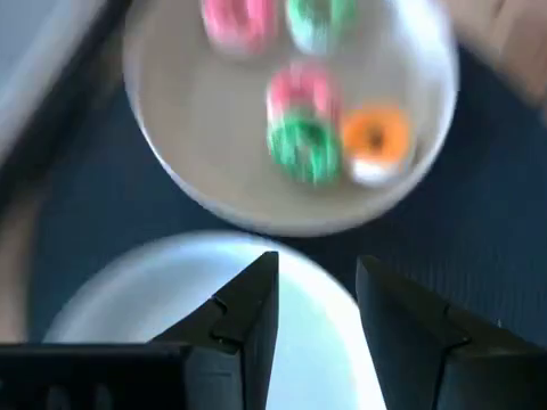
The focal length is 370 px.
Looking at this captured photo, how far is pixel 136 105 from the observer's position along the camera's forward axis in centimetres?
20.8

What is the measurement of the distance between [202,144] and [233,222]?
0.05m

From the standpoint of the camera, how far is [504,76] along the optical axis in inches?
9.92

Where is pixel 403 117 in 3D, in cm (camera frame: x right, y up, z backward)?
(7.9, 5.3, -22.0)

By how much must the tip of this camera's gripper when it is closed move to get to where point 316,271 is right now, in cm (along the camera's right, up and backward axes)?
(0.9, -1.8, -10.1)

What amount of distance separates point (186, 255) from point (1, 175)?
121 mm

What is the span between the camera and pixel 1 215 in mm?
232

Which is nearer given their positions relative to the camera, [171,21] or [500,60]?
[171,21]

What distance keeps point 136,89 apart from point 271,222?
0.11m

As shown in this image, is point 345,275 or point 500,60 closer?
point 345,275

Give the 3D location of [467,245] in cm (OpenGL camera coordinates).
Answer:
(12.7, -2.6, -23.4)

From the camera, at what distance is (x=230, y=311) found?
0.229 ft

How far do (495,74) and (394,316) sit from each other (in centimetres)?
24.7

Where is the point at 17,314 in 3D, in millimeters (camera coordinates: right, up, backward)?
(-151, -65, -224)

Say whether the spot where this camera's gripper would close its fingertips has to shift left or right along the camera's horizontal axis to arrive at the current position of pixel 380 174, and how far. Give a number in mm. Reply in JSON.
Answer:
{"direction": "right", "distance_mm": 47}

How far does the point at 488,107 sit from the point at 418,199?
84mm

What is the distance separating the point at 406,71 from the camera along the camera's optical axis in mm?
237

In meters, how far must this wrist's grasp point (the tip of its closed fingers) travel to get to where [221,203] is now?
0.10

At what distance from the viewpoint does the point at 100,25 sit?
0.24 m

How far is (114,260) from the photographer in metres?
0.23

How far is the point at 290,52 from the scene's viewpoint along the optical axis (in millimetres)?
247

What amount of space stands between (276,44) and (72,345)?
0.24 metres

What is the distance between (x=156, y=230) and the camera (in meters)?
0.23

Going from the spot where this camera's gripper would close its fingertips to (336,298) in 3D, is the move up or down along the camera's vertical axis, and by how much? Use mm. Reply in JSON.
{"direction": "down", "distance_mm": 34}
